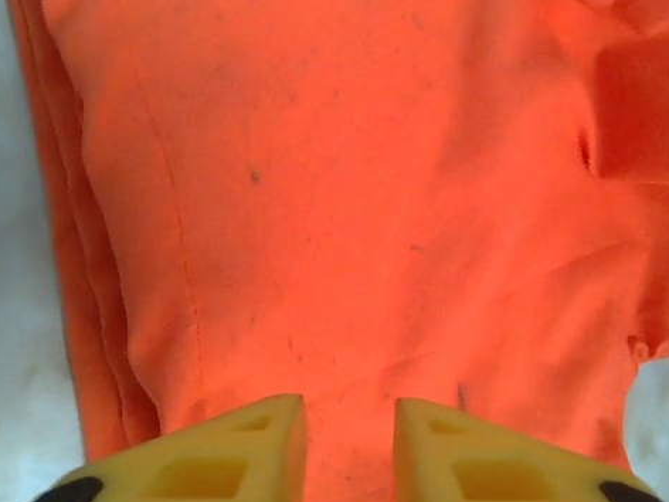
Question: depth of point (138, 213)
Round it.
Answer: Approx. 0.13 m

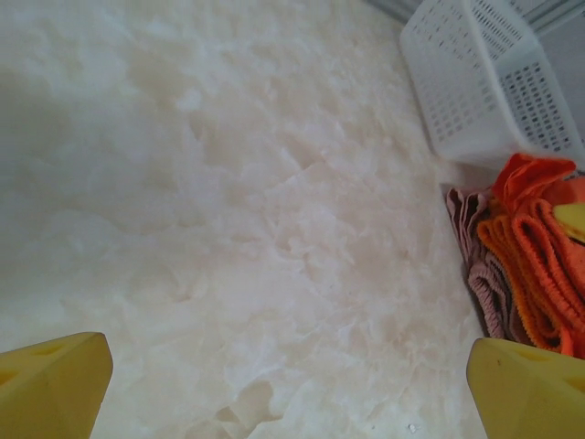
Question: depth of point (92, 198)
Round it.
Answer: Approx. 0.19 m

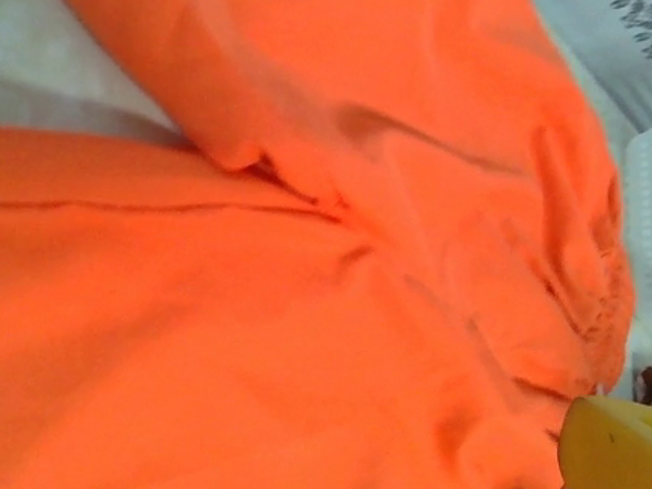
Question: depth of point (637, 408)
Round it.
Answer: Approx. 0.09 m

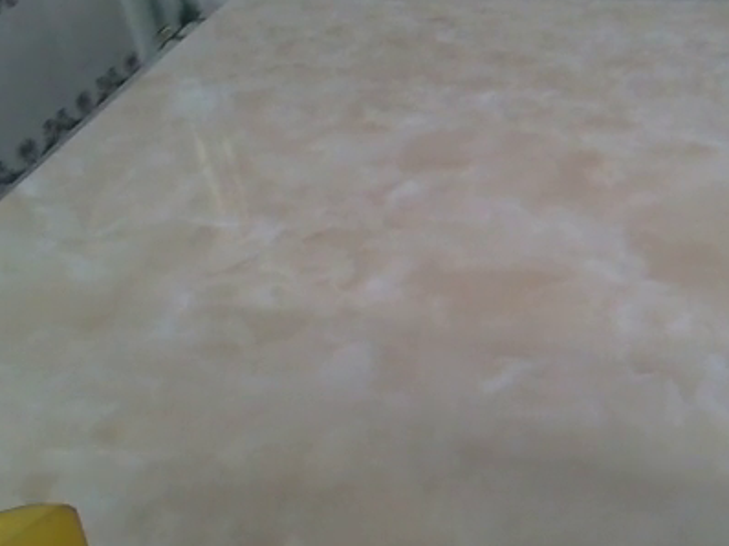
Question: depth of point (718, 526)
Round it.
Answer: Approx. 0.17 m

